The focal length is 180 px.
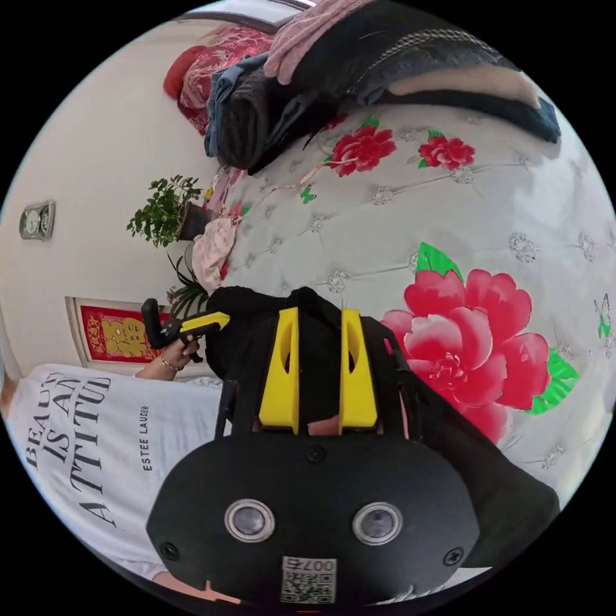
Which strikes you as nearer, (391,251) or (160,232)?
(391,251)

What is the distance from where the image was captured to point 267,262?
616 millimetres

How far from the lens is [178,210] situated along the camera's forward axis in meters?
1.078

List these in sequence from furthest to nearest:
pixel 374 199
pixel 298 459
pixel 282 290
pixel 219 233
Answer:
pixel 219 233 → pixel 282 290 → pixel 374 199 → pixel 298 459

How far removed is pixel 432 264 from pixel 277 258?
0.456 m

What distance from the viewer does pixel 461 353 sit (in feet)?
0.727

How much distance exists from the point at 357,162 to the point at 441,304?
0.438m

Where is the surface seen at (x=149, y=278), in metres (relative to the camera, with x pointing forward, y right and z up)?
(1.560, -1.823, 0.403)

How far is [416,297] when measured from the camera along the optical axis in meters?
0.283

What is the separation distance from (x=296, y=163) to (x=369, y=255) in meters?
0.563

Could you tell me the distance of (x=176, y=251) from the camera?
1615 mm

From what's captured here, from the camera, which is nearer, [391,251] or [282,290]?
[391,251]

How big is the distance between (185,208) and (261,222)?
0.978 metres

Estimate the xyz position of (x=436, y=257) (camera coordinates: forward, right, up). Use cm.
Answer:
(26.1, 22.2, 9.7)

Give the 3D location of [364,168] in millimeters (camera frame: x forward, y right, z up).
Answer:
(374, 146, 383)

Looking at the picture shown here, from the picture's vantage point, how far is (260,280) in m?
0.631

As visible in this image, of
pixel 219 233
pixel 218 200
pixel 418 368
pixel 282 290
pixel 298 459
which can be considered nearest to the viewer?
pixel 298 459

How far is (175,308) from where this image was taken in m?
1.719

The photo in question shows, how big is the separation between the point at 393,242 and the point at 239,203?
0.992 metres

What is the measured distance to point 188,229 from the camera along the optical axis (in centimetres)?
112.7

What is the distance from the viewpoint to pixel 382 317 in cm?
32.3

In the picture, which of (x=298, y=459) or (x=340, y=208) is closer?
(x=298, y=459)

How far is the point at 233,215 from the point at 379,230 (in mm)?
949
